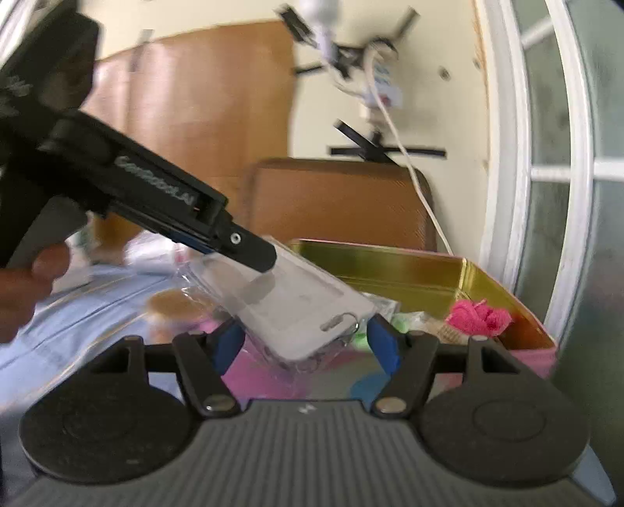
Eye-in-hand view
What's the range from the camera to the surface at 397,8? approx. 0.448 metres
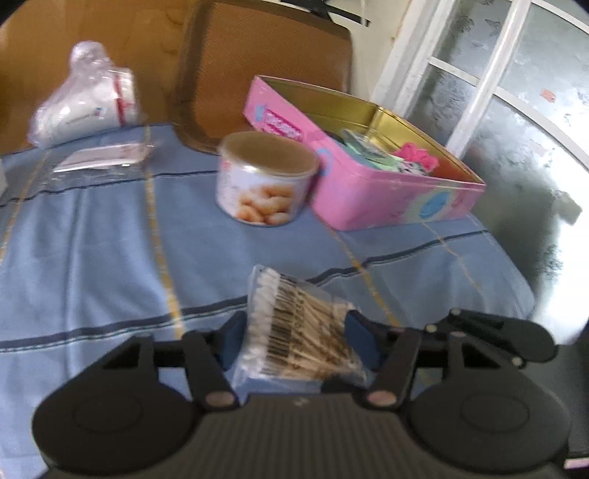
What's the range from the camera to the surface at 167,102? approx. 0.362 metres
